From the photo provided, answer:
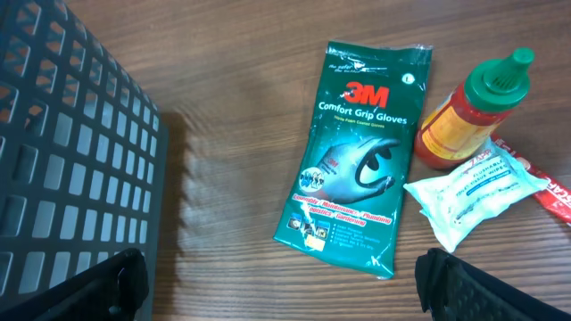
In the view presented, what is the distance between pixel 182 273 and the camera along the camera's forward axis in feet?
1.22

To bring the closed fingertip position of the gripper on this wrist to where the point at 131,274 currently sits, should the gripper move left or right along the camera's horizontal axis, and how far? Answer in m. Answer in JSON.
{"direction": "left", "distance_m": 0.046}

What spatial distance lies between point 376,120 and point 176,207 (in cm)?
29.1

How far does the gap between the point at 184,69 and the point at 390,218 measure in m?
0.39

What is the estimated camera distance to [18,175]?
0.20 meters

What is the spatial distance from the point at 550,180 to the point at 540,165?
0.083ft

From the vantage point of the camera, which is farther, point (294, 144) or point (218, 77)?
point (218, 77)

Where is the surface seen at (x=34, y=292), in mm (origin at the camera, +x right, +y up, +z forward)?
(-179, -93, 204)

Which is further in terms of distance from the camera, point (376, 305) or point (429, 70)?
point (429, 70)

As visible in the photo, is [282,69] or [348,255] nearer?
[348,255]

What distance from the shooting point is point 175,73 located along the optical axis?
47.2cm

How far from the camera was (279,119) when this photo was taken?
1.348 feet

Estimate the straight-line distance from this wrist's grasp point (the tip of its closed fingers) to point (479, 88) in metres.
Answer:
0.21

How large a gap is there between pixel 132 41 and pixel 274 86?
289mm

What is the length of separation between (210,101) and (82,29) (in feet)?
0.63

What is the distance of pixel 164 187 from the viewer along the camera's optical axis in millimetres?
411

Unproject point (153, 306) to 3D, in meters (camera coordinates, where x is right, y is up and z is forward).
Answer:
(-0.169, -0.184, 0.365)

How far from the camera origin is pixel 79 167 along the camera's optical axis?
25.2 cm

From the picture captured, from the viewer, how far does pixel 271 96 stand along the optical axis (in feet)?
1.39

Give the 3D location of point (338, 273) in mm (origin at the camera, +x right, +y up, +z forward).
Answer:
(60, -130, 336)

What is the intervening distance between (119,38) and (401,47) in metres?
0.48

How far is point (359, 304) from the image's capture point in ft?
1.06

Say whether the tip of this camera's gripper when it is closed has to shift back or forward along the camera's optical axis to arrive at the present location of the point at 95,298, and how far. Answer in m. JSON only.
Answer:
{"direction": "back", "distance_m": 0.023}

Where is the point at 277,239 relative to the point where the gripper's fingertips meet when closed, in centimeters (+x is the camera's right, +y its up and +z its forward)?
(-1.0, -6.0, 25.1)

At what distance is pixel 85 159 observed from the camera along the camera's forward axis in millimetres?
259
